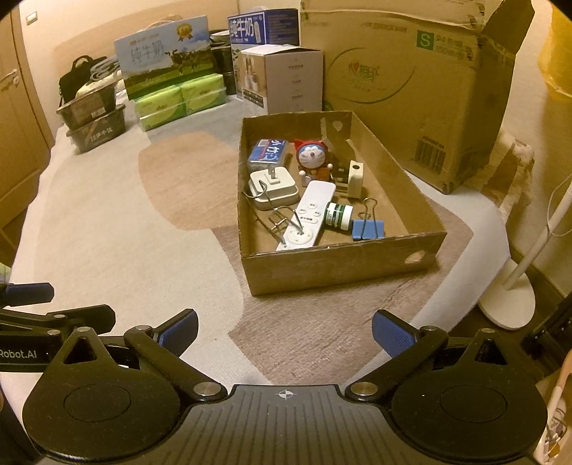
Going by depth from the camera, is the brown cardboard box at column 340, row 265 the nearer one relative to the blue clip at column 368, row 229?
Yes

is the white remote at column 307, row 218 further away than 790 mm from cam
No

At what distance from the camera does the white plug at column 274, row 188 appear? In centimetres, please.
The white plug at column 274, row 188 sits about 35.3 cm away.

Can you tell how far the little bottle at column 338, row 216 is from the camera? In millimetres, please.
Maybe 317 mm.

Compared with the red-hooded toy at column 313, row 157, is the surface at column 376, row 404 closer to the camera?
Yes

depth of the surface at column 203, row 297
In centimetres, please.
28.0 cm.

